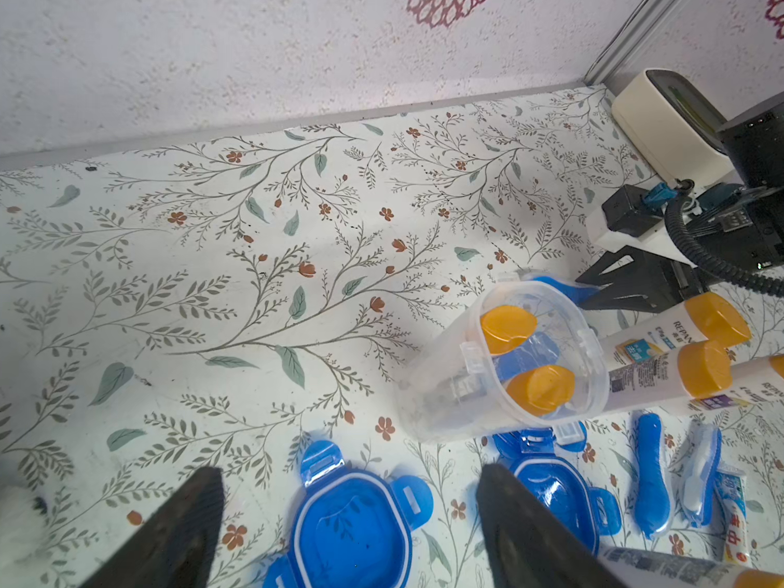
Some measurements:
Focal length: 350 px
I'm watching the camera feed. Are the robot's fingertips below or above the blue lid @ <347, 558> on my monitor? above
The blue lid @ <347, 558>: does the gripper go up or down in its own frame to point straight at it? down
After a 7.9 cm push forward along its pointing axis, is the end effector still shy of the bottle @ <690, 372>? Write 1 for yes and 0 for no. 1
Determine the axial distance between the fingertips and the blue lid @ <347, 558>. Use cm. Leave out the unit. 7.1
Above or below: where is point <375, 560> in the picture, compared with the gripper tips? below
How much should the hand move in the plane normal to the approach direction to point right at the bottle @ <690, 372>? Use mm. right: 242 / down: 80
